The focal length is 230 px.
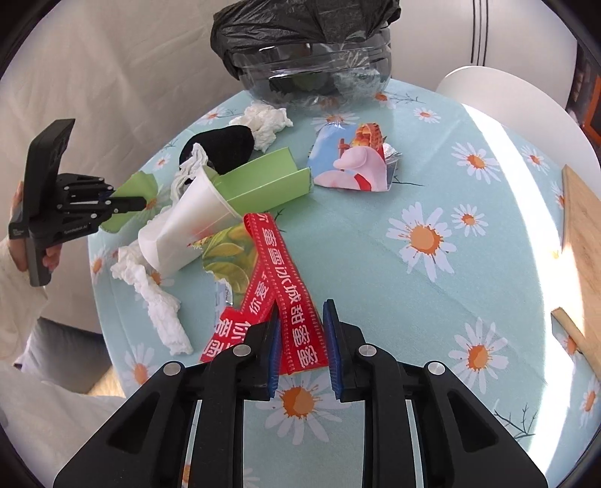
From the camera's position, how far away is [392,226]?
0.578 feet

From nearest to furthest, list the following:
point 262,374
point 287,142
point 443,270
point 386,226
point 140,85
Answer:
point 262,374 → point 443,270 → point 386,226 → point 287,142 → point 140,85

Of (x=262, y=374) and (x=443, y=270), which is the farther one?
(x=443, y=270)

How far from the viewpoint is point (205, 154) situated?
7.49 inches

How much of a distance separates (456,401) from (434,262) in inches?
4.91

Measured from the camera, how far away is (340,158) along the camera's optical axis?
0.197 m

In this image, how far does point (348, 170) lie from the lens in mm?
191

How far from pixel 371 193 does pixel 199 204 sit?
143 millimetres

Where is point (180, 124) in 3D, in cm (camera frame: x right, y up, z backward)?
(-33.2, 35.0, -51.4)

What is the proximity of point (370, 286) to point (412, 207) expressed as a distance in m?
0.082

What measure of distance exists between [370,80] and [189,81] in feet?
1.661

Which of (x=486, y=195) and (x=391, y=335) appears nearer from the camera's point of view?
(x=391, y=335)

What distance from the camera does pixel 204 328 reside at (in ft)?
0.559

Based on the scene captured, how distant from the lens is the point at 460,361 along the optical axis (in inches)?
4.59

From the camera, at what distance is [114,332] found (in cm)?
18.8

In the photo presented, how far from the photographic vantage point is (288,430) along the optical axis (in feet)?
0.400

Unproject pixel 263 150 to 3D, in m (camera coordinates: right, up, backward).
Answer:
(-0.041, 0.116, -0.249)

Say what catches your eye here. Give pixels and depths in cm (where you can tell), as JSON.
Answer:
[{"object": "wooden board", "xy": [582, 240]}, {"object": "green leaf-print wrapper", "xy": [229, 259], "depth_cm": 15.1}, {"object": "white cup", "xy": [180, 233], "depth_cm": 15.7}, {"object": "white chair", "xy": [518, 98]}, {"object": "green folded card", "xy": [263, 184]}, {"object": "red snack wrapper", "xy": [297, 323], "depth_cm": 10.8}]
